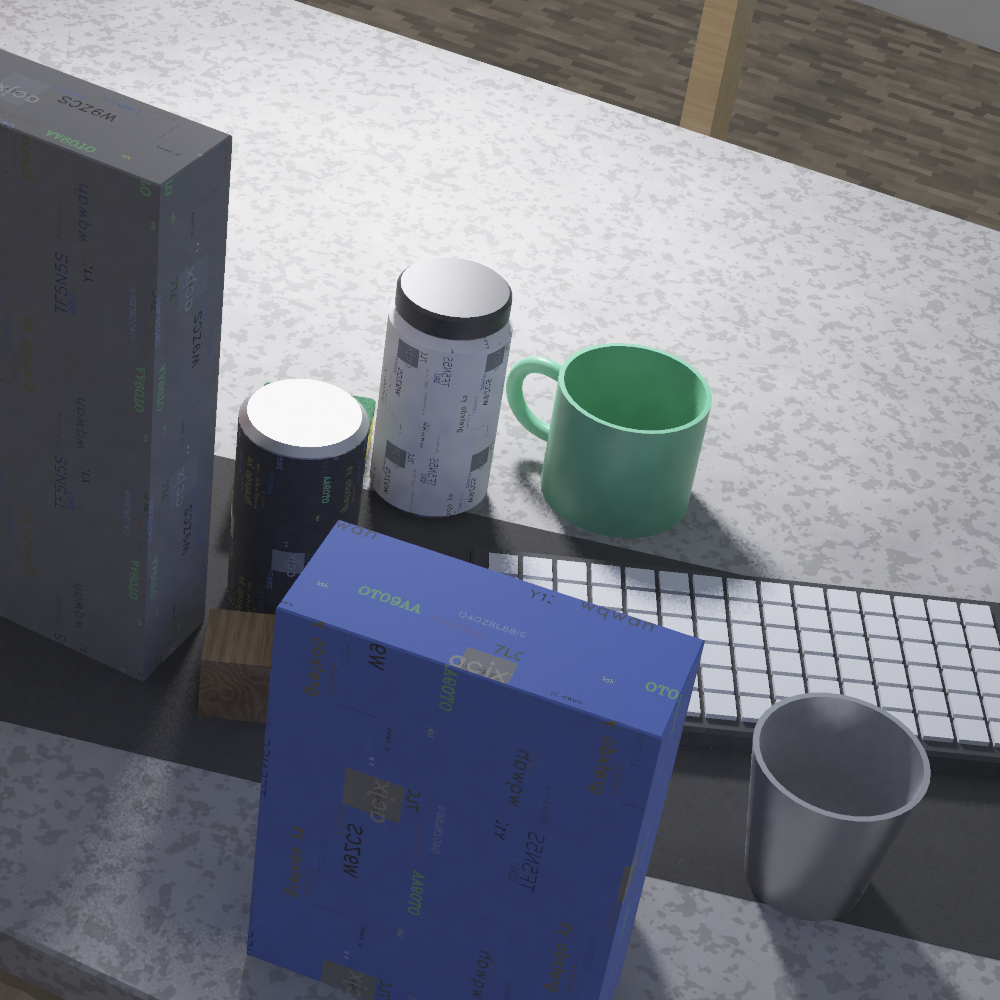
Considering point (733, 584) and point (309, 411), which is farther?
point (733, 584)

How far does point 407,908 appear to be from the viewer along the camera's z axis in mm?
904

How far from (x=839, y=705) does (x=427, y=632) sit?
27.4cm

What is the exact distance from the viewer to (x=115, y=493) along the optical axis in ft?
3.352

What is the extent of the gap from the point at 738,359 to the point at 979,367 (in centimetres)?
16.6

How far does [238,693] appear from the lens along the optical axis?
3.486ft

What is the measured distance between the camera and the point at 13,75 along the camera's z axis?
0.968 metres

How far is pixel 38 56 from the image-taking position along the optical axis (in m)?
1.594

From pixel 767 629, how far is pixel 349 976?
331mm

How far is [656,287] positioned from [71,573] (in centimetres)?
53.1

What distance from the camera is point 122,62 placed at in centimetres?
160.3

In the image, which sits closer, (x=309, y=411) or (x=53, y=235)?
(x=53, y=235)

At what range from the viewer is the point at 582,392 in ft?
4.138

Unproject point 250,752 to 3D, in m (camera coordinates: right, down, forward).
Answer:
(-0.123, 0.125, 1.057)

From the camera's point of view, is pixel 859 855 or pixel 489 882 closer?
pixel 489 882

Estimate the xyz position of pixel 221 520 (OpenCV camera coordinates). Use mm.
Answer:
(-156, 11, 1195)

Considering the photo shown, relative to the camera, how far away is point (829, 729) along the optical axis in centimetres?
103.0
